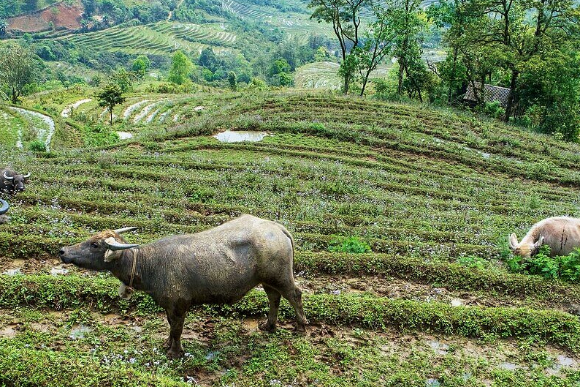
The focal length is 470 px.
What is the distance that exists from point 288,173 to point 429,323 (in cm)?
1128

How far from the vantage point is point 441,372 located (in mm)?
6736

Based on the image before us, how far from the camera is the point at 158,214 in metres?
12.3

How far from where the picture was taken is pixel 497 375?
22.3 feet

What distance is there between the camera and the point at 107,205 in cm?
1266

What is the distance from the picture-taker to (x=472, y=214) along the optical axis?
15.1 m

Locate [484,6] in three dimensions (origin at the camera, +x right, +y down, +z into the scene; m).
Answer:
(12.93, -12.41, 33.43)

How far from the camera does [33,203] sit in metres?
12.8

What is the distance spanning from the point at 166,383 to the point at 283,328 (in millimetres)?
2490

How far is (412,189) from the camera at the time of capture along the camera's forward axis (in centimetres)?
1782

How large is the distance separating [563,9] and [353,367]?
32.9 metres

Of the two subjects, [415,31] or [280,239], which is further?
[415,31]

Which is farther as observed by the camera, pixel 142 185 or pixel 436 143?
pixel 436 143

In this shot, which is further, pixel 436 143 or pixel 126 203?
pixel 436 143

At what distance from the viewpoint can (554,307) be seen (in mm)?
9059

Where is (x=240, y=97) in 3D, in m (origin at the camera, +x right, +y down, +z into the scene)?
(-4.16, -7.90, 39.30)

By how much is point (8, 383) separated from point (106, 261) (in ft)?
6.13

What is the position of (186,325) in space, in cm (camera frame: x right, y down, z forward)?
(-166, 212, 732)

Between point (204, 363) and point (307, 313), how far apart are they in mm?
2067

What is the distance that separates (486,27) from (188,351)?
3385 centimetres

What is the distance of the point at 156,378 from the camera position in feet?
17.9

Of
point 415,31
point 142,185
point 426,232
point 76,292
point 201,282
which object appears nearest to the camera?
point 201,282

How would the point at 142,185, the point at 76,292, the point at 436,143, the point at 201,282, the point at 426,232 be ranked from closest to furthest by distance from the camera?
1. the point at 201,282
2. the point at 76,292
3. the point at 426,232
4. the point at 142,185
5. the point at 436,143
